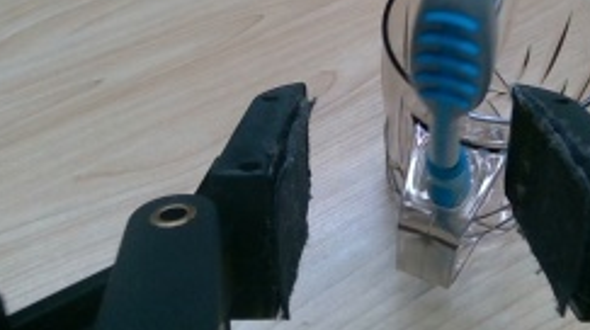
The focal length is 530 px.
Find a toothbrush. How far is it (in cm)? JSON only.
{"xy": [455, 25], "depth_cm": 7.1}
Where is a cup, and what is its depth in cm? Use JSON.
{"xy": [557, 54], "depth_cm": 21.2}
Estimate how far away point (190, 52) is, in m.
0.304
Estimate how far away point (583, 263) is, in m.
0.076
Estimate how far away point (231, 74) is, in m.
0.294
